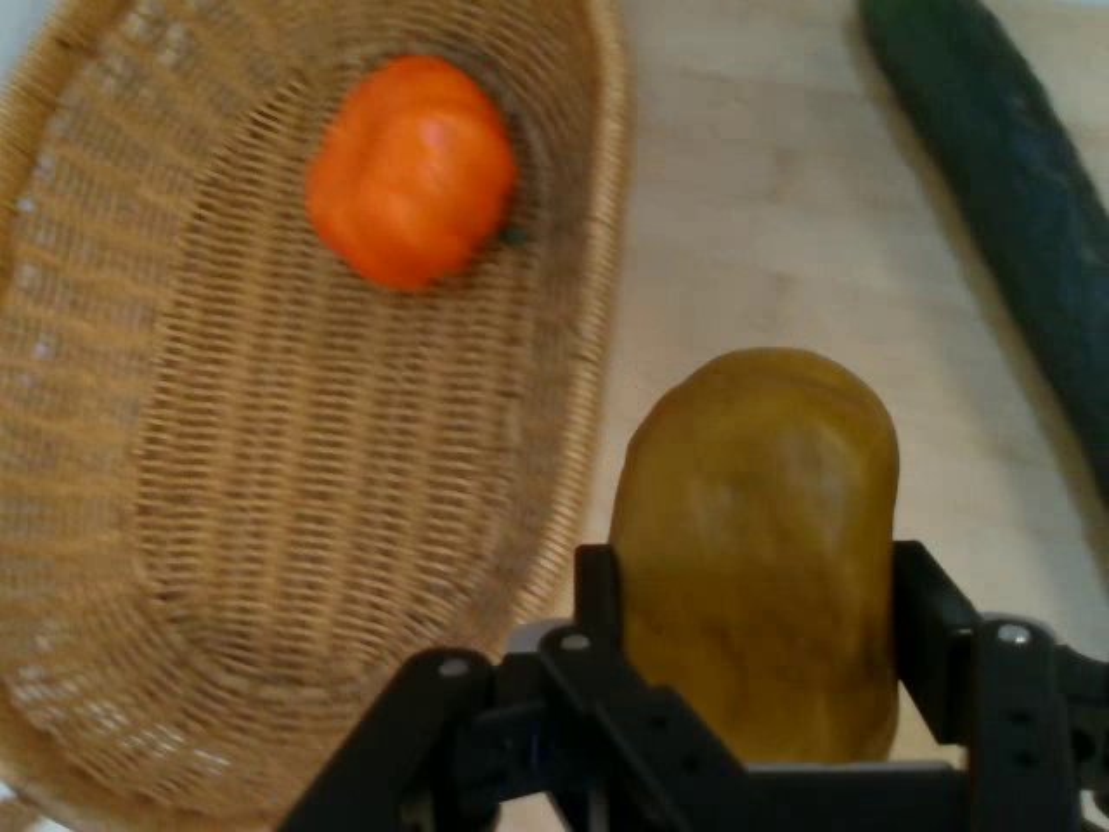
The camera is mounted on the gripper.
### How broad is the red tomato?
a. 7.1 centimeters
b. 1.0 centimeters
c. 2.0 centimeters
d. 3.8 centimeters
a. 7.1 centimeters

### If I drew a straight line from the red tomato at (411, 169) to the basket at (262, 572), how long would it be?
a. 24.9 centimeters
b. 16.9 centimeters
b. 16.9 centimeters

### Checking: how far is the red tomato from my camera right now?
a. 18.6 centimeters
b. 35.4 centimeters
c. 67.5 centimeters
b. 35.4 centimeters

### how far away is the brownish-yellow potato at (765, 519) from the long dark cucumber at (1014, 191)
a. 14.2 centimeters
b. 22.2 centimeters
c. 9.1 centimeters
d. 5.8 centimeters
b. 22.2 centimeters

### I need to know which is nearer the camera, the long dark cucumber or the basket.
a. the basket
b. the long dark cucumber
b. the long dark cucumber

